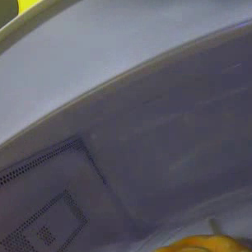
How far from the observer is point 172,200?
28.3cm

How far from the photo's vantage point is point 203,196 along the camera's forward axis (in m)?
0.274

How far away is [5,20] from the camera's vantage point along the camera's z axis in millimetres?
485

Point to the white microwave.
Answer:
[244,122]

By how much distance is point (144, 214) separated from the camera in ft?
0.955
